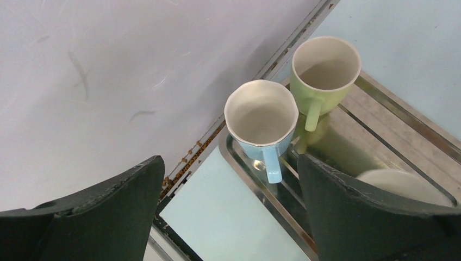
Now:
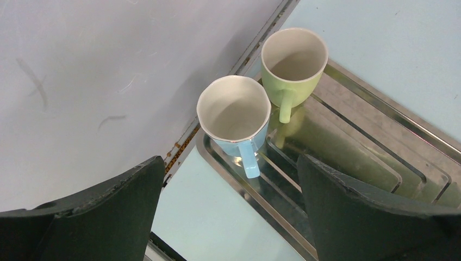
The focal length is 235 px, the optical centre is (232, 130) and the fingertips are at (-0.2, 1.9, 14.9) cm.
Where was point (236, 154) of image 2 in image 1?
[258, 157]
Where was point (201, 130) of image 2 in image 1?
[224, 131]
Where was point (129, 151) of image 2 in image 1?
[153, 146]
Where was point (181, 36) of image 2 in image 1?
[214, 38]
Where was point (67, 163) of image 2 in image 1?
[96, 153]
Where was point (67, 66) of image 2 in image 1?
[110, 61]
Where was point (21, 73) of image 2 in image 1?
[70, 65]
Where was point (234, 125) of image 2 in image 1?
[259, 129]
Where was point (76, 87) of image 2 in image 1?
[115, 81]
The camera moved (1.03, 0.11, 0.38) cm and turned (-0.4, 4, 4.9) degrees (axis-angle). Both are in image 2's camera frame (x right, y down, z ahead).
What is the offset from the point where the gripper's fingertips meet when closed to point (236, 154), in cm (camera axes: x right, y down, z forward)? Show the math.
In image 1: (258, 157)
Lens distortion: small
With the camera's turn undone = (258, 157) rotated by (0.4, -4, -4.9) degrees = (244, 154)
Parallax in x = 244 − 236 = 8 px, too small to triangulate
Estimated depth ≈ 30.3 cm
Right of the camera = (x − centre x) × depth / focal length = (236 − 232) × 30.3 / 235 = 0.5 cm
Down from the camera = (y − centre y) × depth / focal length = (154 − 130) × 30.3 / 235 = 3.1 cm
Offset = (right, down, depth) − fingertips = (0.5, 3.1, 30.3) − (-0.2, 1.9, 14.9) = (0.7, 1.2, 15.4) cm
If I closed now, would that point be between the fingertips? no
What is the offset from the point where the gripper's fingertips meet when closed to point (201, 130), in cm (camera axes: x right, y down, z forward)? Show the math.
In image 1: (224, 131)
Lens distortion: small
With the camera's turn undone = (224, 131) rotated by (0.4, -4, -4.9) degrees = (208, 131)
Parallax in x = 208 − 201 = 7 px, too small to triangulate
Estimated depth ≈ 37.1 cm
Right of the camera = (x − centre x) × depth / focal length = (201 − 232) × 37.1 / 235 = -4.9 cm
Down from the camera = (y − centre y) × depth / focal length = (130 − 130) × 37.1 / 235 = 0.0 cm
Offset = (right, down, depth) − fingertips = (-4.9, 0.0, 37.1) − (-0.2, 1.9, 14.9) = (-4.7, -1.9, 22.2) cm
If I closed now, would that point be between the fingertips? no
